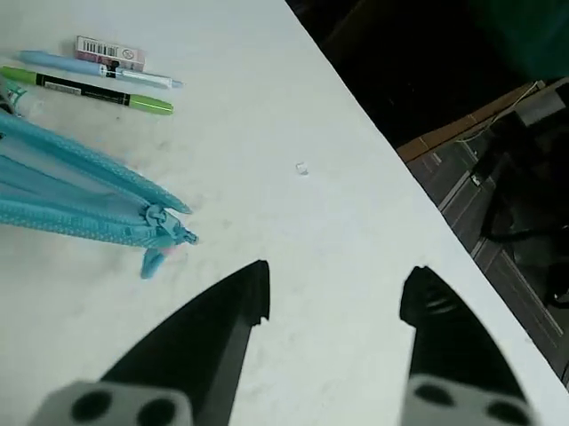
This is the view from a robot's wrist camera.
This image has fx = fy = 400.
how far is the tiny white scrap at 301,169 from the point at 28,327 in real life
Answer:
29.4 centimeters
Which is farther away in this picture, the point at 343,203 or the point at 517,191?
Answer:
The point at 517,191
Depth check: which is nearer the camera, the point at 28,327 or the tiny white scrap at 301,169?
Answer:
The point at 28,327
Depth difference? the point at 489,165 vs. the point at 243,234.
Answer:
149.2 centimeters
